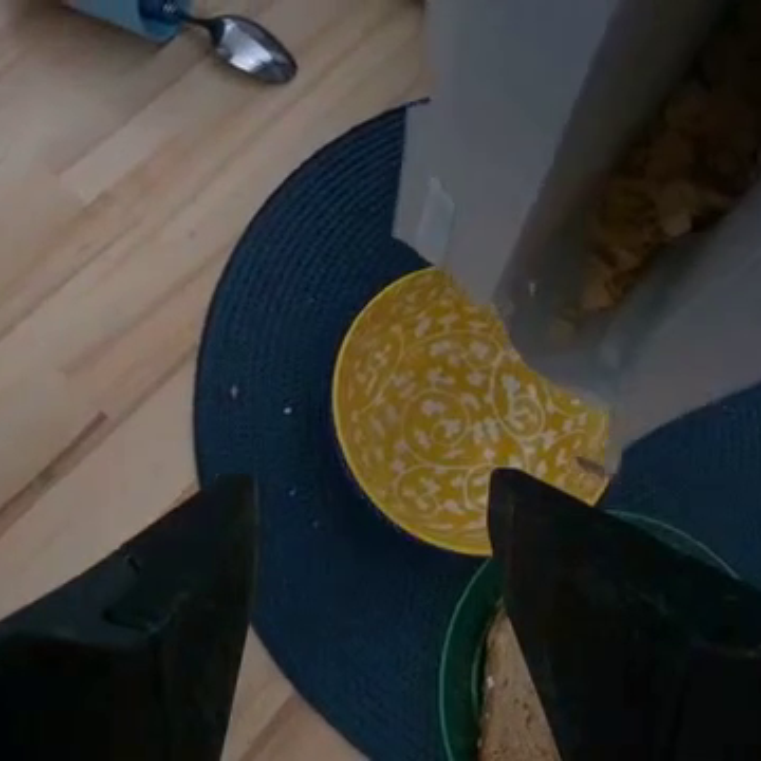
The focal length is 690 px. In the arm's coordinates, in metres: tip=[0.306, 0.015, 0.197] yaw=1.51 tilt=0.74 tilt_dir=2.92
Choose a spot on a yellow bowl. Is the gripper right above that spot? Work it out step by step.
Yellow bowl: at (455, 413)
Where the gripper would land: (276, 601)
Error right in the picture ≈ 0.071 m
Error up in the picture ≈ 0.076 m
Picture right, in the arm's axes = (cos(yaw), sin(yaw)) = (cos(1.51), sin(1.51)) = (0.061, 0.998)
Picture up, in the arm's axes = (-sin(yaw), cos(yaw)) = (-0.998, 0.061)
Move = error right × picture right + error up × picture up = 0.071 × (0.061, 0.998) + 0.076 × (-0.998, 0.061) = (-0.072, 0.075) m
New position = tip + move = (0.306, 0.015) + (-0.072, 0.075) = (0.234, 0.090) m
Distance to move = √((-0.072)² + 0.075²) = 0.104 m
Lined up (within 0.02 m)? 0.104 ≥ 0.02, so no
